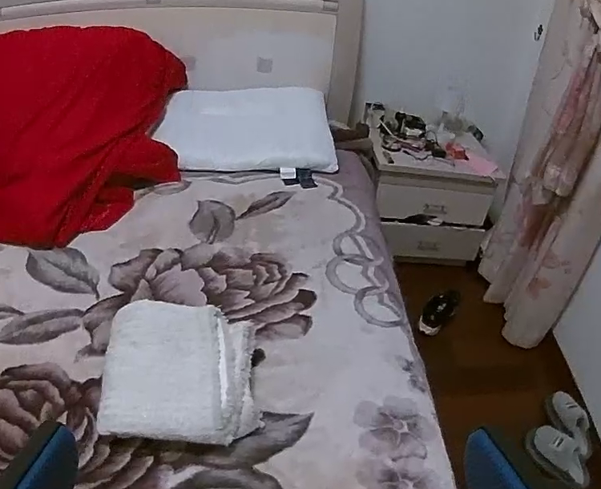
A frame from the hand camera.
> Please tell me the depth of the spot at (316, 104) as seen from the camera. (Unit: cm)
159.8 cm
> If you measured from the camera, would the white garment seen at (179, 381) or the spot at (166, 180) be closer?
The white garment seen at (179, 381)
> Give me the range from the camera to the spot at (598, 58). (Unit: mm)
1068 mm
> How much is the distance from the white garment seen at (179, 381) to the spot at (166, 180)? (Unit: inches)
29.7 in
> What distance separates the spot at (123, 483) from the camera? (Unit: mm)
668 mm
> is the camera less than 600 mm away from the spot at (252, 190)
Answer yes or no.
No
